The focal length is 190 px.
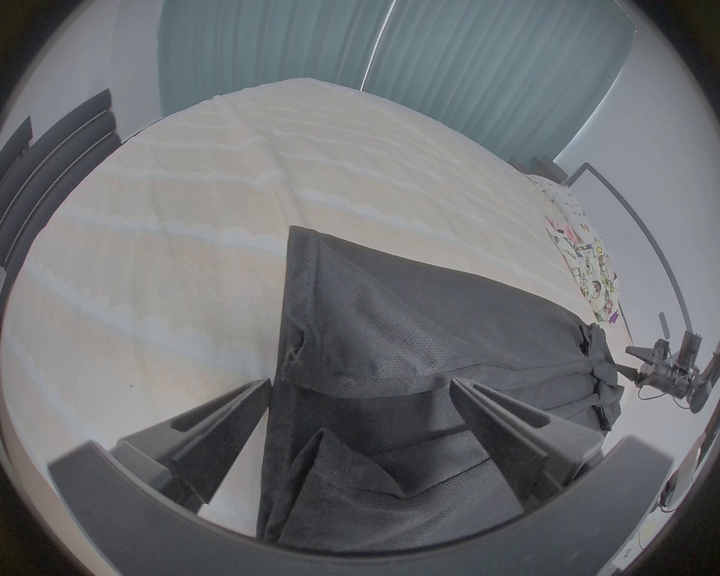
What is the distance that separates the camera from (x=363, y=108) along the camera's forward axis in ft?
1.455

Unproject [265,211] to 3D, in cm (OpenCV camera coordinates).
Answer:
(-7.6, -6.2, 14.3)

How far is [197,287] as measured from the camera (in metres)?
0.099

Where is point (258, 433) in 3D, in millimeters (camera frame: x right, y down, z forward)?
(-48, 70, 74)

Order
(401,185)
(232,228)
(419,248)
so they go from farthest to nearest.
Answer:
(401,185), (419,248), (232,228)

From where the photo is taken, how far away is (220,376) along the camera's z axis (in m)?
0.081

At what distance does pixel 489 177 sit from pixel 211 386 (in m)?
0.674

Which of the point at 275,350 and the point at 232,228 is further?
the point at 232,228

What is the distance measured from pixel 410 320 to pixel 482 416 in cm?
6.4

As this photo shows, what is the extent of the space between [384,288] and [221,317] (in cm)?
9.8

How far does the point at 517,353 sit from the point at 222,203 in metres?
0.279

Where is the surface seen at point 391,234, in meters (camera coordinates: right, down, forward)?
(0.030, -0.049, 0.173)

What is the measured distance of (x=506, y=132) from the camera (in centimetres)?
100.2

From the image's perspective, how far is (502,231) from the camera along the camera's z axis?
26.5 cm

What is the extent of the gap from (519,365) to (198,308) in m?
0.235

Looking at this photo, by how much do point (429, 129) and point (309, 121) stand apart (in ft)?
1.588

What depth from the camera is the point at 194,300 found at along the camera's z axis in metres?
0.095

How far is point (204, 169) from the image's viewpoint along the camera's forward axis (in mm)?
154

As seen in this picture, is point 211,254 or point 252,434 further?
point 211,254

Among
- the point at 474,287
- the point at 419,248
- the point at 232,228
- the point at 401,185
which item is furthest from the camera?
the point at 401,185

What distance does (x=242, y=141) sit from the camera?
0.627 feet

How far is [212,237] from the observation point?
0.387 feet

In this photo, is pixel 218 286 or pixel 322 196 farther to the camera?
pixel 322 196
